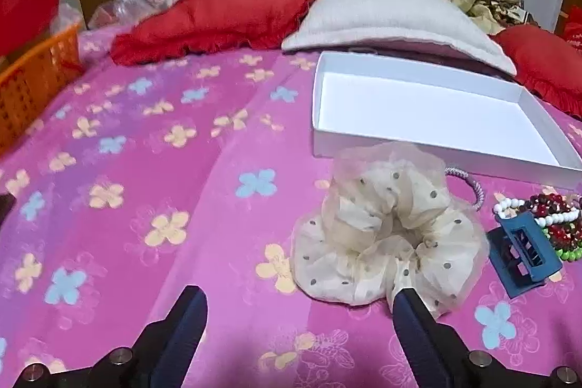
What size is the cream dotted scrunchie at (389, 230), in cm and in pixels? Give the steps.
Physical size ~ 10.0 cm
Edges: (383, 297), (404, 143)
Apparent size = sqrt((404 - 383)**2 + (297 - 143)**2) = 155 px
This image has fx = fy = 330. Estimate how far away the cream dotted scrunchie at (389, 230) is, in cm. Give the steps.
Depth = focal length * physical size / apparent size = 330 * 10.0 / 155 = 21.3 cm
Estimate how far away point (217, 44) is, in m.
0.495
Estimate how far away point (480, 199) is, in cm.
27.3
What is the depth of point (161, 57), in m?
0.492
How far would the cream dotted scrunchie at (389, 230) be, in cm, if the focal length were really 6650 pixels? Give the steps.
Depth = focal length * physical size / apparent size = 6650 * 10.0 / 155 = 429.0 cm
